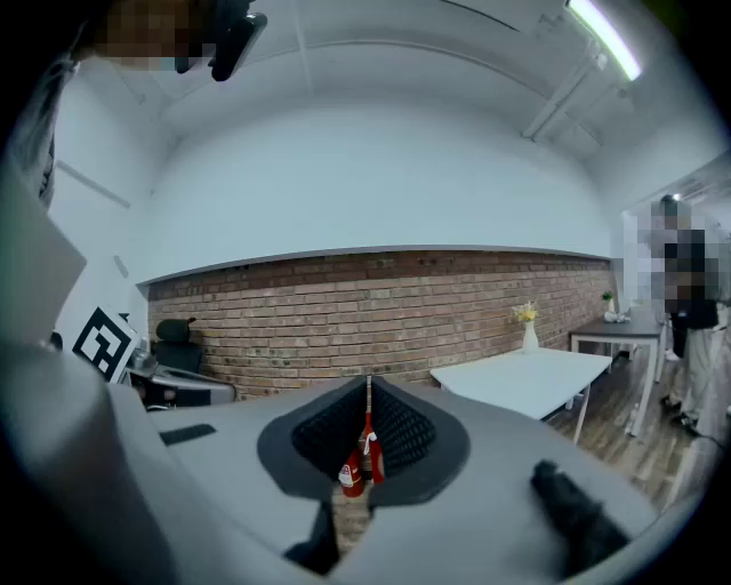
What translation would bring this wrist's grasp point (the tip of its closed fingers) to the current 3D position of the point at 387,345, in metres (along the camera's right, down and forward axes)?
(0.117, 0.240, 0.827)

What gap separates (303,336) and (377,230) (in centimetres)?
70.6

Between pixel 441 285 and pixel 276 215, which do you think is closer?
pixel 276 215

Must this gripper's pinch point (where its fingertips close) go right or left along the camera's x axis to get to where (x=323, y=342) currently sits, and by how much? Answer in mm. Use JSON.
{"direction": "left", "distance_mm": 238}

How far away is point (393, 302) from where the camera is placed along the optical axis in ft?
3.175

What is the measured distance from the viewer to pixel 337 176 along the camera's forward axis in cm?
85.9

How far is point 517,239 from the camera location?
0.912m

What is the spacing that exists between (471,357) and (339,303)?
0.860 metres

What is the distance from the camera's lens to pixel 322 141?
0.858 metres

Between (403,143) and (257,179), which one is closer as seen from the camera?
(257,179)

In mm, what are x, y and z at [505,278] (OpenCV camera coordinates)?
(957, -102, 1020)

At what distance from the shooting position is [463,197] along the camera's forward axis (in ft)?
3.012

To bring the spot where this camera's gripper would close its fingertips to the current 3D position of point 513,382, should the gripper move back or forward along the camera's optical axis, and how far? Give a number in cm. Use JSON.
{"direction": "forward", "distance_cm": 46.1}

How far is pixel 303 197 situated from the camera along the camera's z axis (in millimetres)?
846

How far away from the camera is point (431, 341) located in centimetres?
94.4

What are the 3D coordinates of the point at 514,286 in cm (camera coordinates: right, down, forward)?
(104.2, -4.7, 101.7)

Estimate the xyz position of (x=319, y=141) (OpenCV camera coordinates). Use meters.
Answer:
(-0.303, -0.947, 0.856)

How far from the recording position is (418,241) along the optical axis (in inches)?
34.16

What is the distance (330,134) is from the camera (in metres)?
0.865

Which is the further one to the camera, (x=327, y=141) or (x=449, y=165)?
(x=449, y=165)

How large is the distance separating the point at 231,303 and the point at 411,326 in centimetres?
112.5

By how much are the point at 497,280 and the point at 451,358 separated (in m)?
0.611

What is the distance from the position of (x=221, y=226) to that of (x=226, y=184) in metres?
0.300

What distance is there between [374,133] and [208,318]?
164.5 centimetres

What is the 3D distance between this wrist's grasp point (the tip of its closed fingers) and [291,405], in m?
0.048
